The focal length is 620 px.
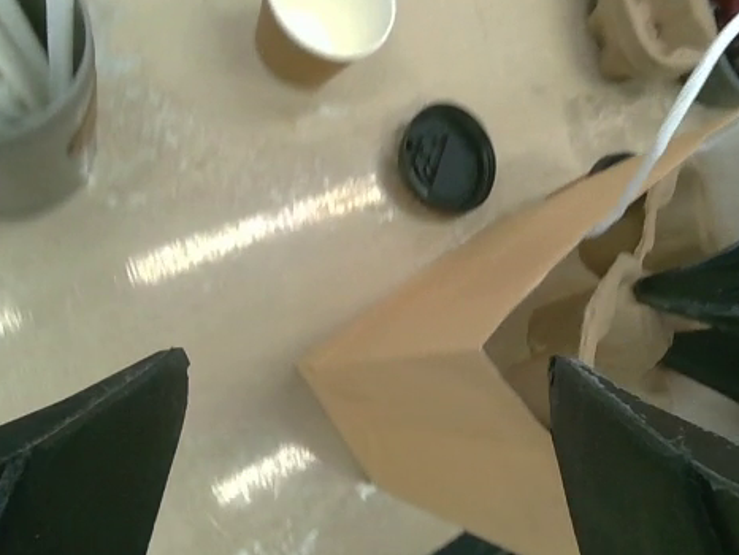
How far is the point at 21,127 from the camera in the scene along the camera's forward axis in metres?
0.264

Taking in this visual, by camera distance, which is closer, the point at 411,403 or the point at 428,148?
the point at 411,403

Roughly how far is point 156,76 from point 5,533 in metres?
0.408

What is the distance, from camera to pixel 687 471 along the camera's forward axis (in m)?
0.079

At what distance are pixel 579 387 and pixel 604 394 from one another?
0.041ft

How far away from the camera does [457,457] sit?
28.1cm

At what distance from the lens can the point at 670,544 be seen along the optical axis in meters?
0.083

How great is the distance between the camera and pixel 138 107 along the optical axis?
0.429 metres

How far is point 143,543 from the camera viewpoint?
125mm

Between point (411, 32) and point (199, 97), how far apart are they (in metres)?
0.191

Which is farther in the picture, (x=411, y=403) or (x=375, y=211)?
(x=375, y=211)

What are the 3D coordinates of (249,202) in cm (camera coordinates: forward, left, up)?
(45.1, 8.6, 5.5)

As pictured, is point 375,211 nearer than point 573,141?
Yes

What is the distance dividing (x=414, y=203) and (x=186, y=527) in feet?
0.944

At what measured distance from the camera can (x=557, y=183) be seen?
561mm

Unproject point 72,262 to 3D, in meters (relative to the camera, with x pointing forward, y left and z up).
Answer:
(0.404, 0.190, 0.010)

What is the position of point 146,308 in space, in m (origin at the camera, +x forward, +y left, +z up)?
(0.417, 0.148, -0.020)

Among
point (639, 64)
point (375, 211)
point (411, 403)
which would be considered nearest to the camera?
point (411, 403)

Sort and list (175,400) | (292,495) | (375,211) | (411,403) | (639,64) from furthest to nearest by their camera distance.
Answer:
1. (639,64)
2. (375,211)
3. (292,495)
4. (411,403)
5. (175,400)

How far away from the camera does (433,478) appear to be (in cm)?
33.0

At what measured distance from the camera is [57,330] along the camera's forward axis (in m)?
0.397

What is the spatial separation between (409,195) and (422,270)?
62 millimetres

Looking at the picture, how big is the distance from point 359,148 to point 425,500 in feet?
0.875
